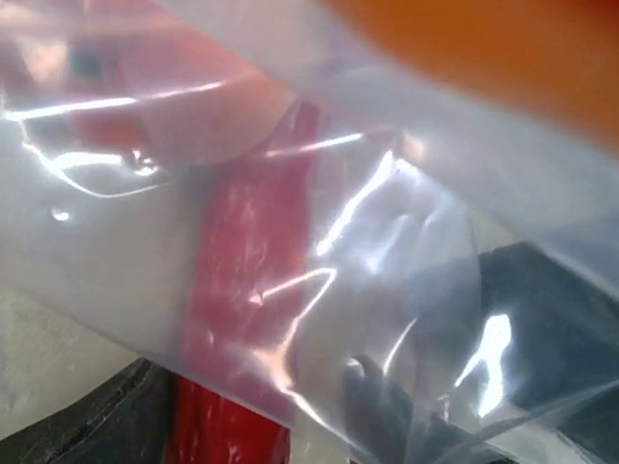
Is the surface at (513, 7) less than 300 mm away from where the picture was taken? yep
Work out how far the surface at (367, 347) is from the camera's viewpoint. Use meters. Around 0.161 m.
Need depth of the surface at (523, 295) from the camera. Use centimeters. Roughly 15.4 cm.
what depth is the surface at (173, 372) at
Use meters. Around 0.139 m.
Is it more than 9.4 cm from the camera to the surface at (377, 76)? yep
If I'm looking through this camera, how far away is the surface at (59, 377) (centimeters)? Estimated at 13.7 cm.
